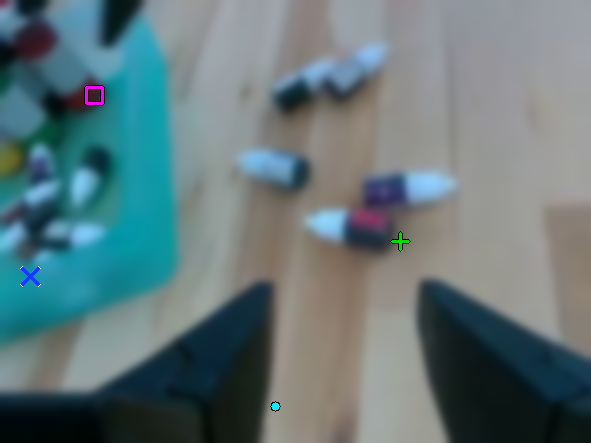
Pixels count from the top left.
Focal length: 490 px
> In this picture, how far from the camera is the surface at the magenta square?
41.7 centimetres
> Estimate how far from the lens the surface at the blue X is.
25.3 centimetres
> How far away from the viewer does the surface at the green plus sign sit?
26.0 centimetres
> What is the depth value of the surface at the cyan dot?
23.5 centimetres
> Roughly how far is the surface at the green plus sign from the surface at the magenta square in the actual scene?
30.0 centimetres
